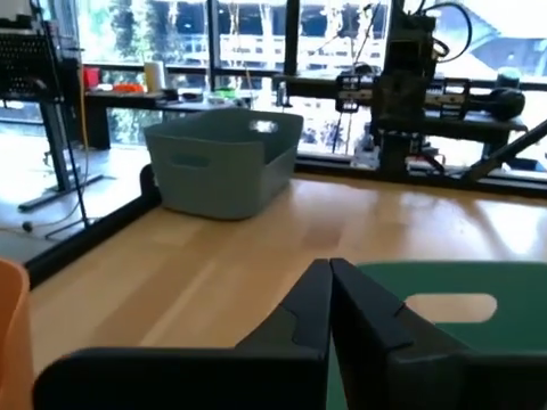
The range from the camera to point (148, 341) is 32 cm.
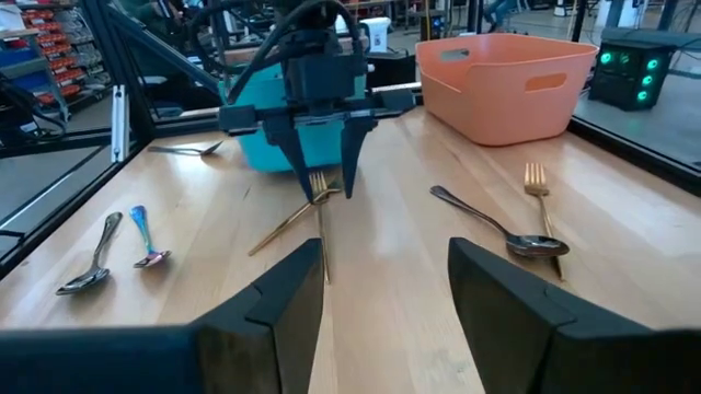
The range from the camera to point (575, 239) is 32 cm.
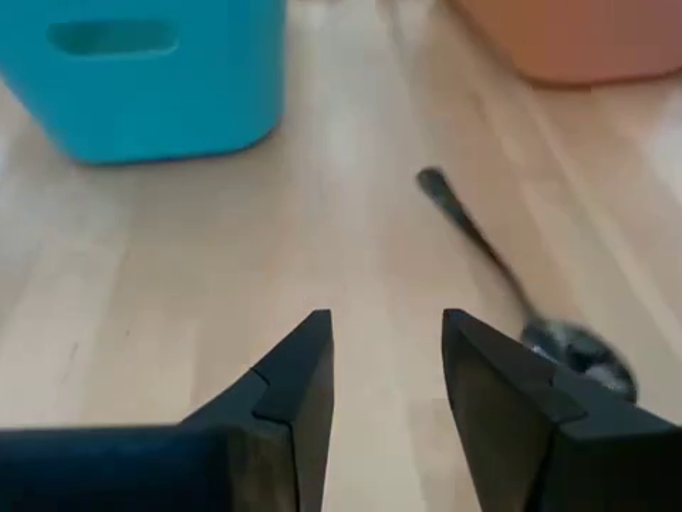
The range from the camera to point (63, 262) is 25 cm.
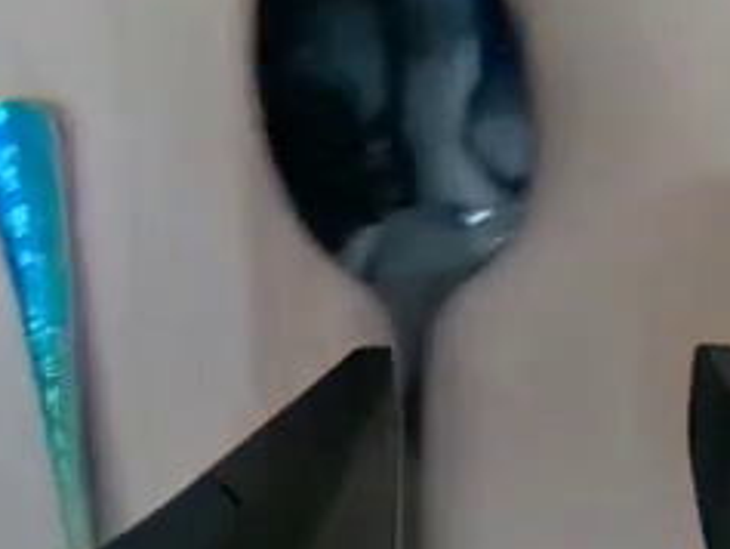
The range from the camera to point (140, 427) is 19 cm.
